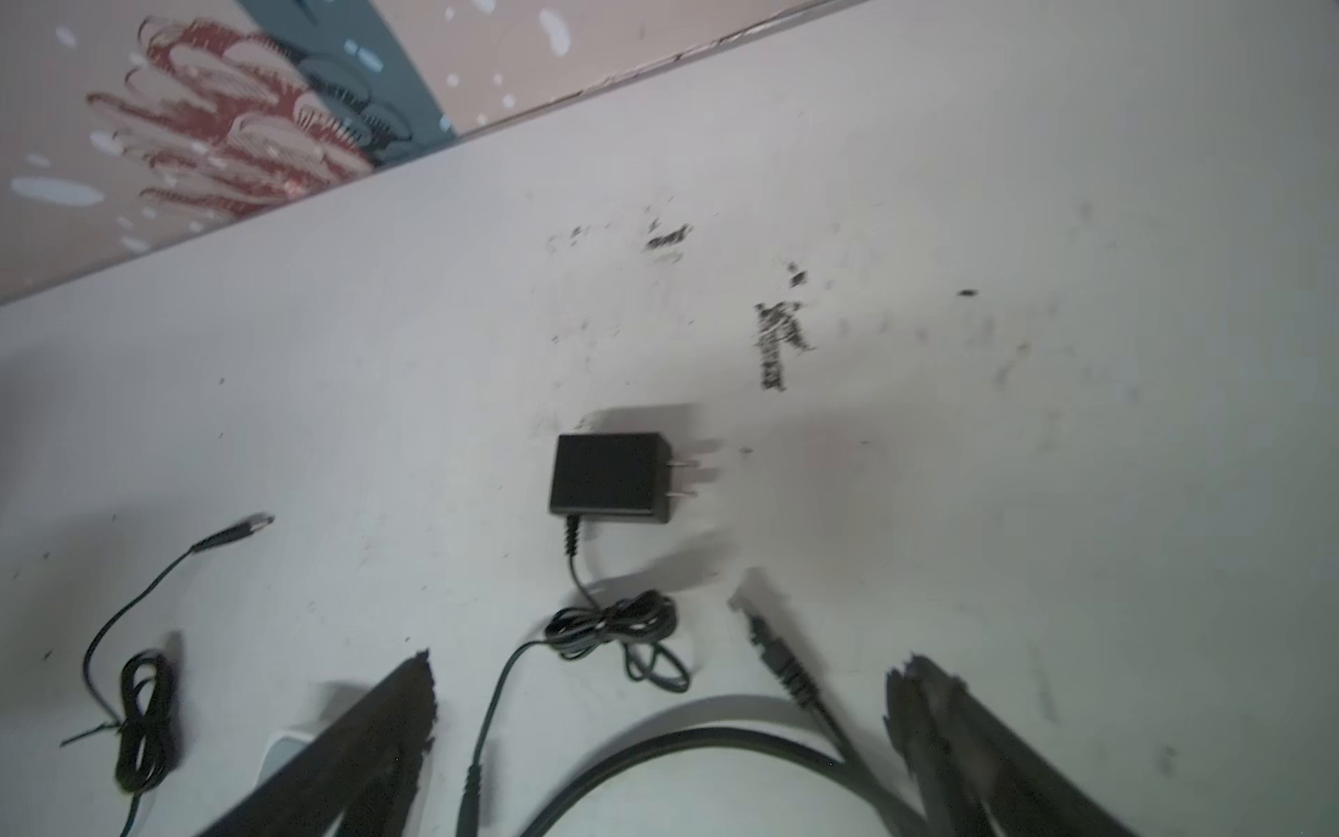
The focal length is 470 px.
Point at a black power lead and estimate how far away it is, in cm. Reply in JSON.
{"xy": [146, 757], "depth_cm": 22.9}
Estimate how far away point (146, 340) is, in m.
0.38
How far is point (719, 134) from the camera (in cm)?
29.8
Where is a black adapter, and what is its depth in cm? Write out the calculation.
Pixel: (611, 469)
Opposite edges: (620, 519), (625, 433)
Apparent span = √((625 − 620)² + (519 − 433)²) = 86 px
Physical span ≈ 3.5 cm
Distance from the camera = focal length × physical span / apparent span = 470 × 3.5 / 86 = 19.1 cm
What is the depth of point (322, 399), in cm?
30.3
